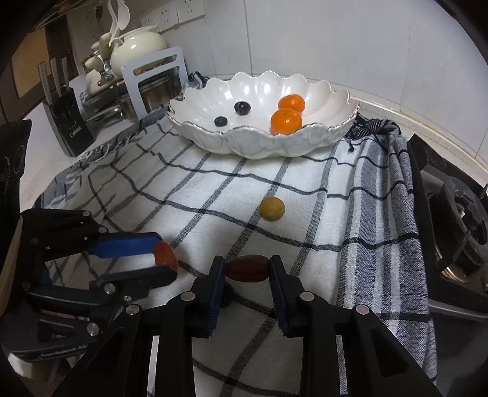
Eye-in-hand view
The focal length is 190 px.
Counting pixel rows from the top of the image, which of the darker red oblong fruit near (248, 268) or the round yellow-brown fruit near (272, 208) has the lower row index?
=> The round yellow-brown fruit.
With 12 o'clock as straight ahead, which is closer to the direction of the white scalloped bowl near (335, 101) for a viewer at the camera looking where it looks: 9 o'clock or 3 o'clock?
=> 3 o'clock.
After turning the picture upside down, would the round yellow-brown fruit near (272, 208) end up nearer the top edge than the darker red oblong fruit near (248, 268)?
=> No.
